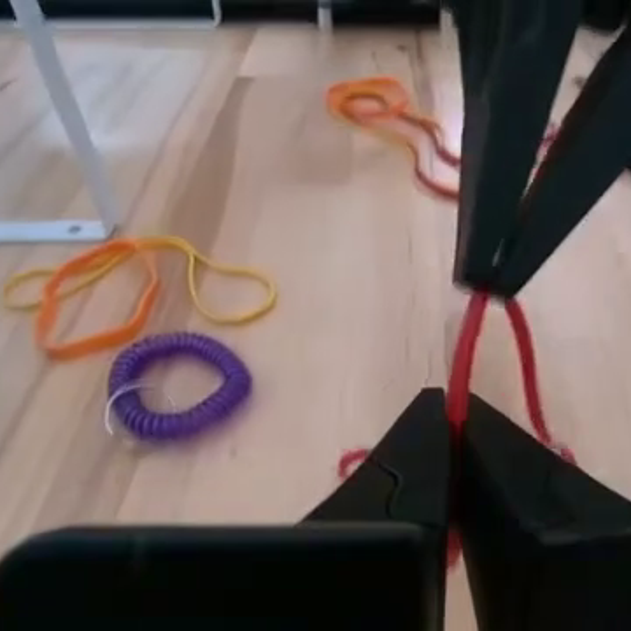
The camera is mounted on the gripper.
[request] In which direction, left or right, would the purple coil travel across the frame if it were taken away from the middle?
[reply] left
[request] Should the camera pan left to bring the purple coil to the centre of the shot?
[reply] yes
